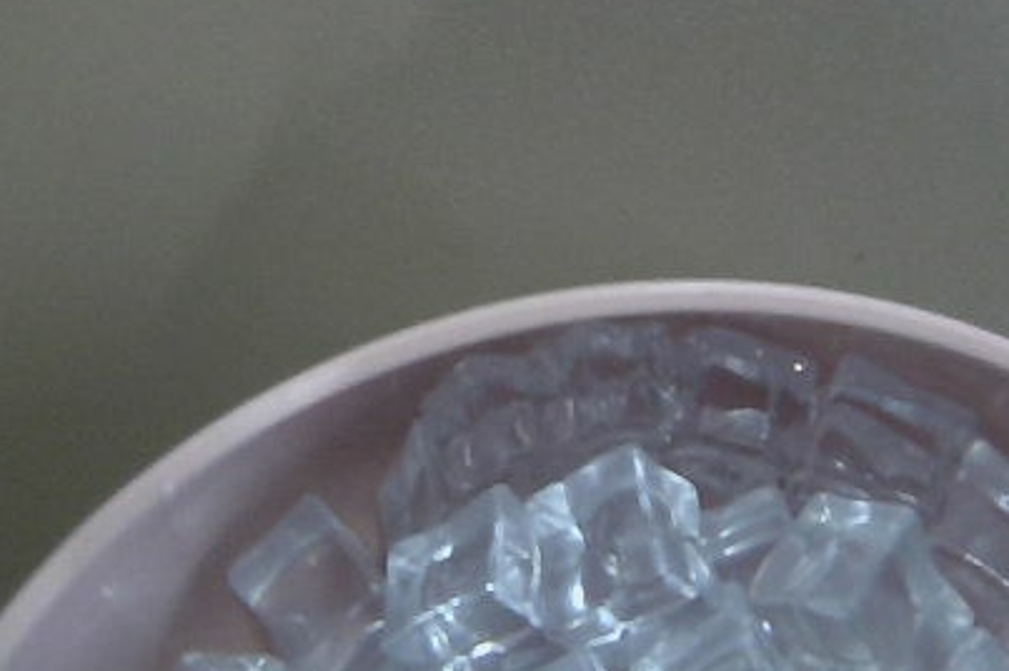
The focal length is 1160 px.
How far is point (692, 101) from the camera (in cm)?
23.0
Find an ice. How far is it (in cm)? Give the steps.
Position in the image: (309, 579)
Edge pixels: (265, 538), (364, 644)
Size in pixels = √((364 − 265)² + (644 − 538)²) = 145 px
Physical size ≈ 2.5 cm
Depth = focal length × physical size ÷ size in pixels = 1160 × 2.5 ÷ 145 = 20.0 cm
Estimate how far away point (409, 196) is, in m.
0.228
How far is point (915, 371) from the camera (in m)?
0.175
